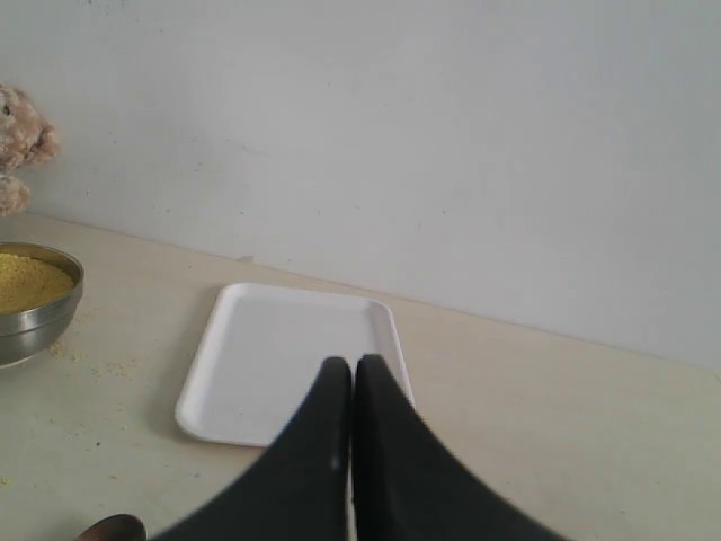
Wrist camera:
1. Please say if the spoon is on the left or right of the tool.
Left.
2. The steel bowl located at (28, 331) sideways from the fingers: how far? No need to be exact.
Left 25 centimetres.
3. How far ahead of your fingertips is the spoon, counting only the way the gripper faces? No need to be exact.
14 centimetres.
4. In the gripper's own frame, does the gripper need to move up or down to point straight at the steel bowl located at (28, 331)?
Down.
